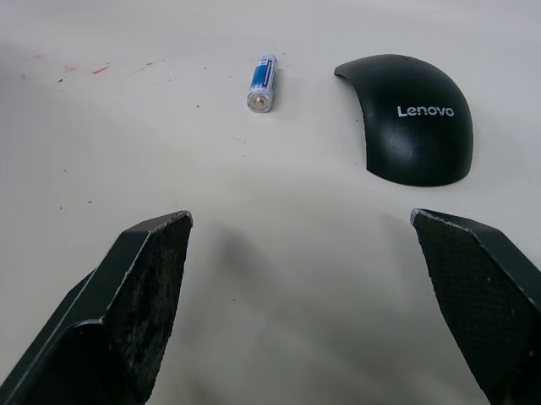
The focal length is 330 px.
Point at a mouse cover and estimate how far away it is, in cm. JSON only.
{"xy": [414, 119], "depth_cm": 14.5}
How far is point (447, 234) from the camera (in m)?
0.082
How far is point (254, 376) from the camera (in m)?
0.092
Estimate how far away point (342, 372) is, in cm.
9.2
